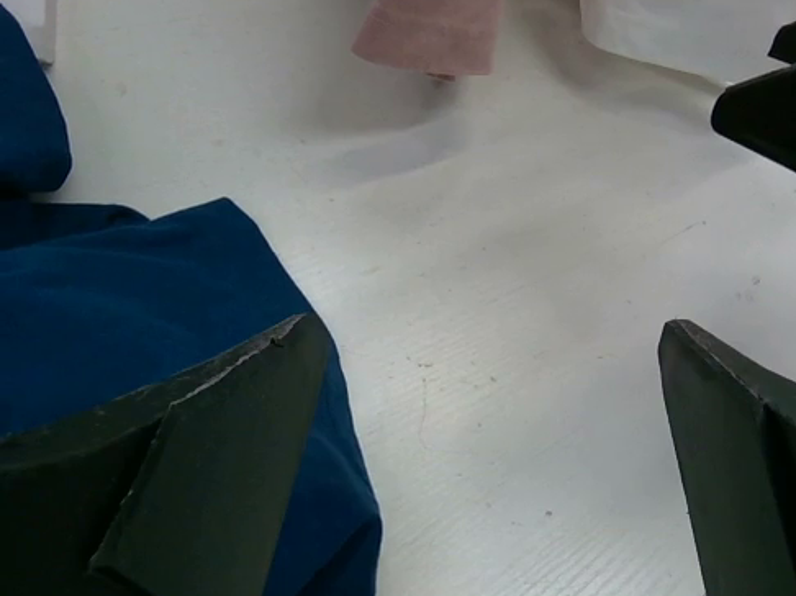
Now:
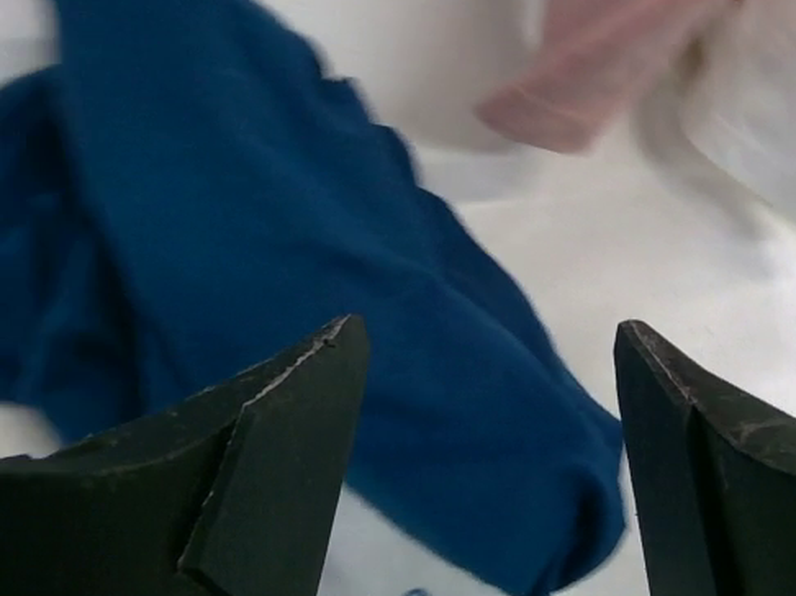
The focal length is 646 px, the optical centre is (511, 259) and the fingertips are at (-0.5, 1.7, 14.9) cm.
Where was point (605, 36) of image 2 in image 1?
out of view
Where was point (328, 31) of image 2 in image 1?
[219, 69]
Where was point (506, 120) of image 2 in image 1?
[387, 49]
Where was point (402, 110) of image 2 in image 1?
[311, 117]
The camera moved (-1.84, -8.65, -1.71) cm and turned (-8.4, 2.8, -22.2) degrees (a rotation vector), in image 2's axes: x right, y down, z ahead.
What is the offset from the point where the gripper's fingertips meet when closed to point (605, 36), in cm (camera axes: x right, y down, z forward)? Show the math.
Same point in image 1: out of view, so can't triangulate
Estimated depth ~ 26.9 cm
Right of the camera = (x - centre x) * depth / focal length = (605 - 511) * 26.9 / 646 = 3.9 cm
Down from the camera = (y - centre y) * depth / focal length = (36 - 259) * 26.9 / 646 = -9.3 cm
From the fingertips = (right, down, depth) - fingertips = (3.9, -9.3, 26.9) - (-0.5, 1.7, 14.9) = (4.4, -11.0, 12.0) cm
Would the fingertips close on that exact spot? no
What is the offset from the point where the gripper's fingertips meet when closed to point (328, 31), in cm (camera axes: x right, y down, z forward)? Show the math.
Same point in image 1: (219, 69)
Lens distortion: small
With the camera's turn undone = (219, 69) rotated by (8.4, -2.8, 22.2) degrees = (281, -157)
Disparity in y = -157 - 31 = -188 px
Pixels from centre = -157 - 259 = -416 px
Depth = (focal length * move down - pixels from centre * move ahead) / disparity = (646 * (-8.65) - (-416) * (-1.71)) / (-188) = (-5587.9 - 711.36) / (-188) = -6299.26 / (-188) = 33.5 cm
Right of the camera = (x - centre x) * depth / focal length = (328 - 511) * 33.5 / 646 = -9.5 cm
Down from the camera = (y - centre y) * depth / focal length = (31 - 259) * 33.5 / 646 = -11.8 cm
From the fingertips = (right, down, depth) - fingertips = (-9.5, -11.8, 33.5) - (-0.5, 1.7, 14.9) = (-9.0, -13.5, 18.6) cm
Would the fingertips close on that exact spot? no
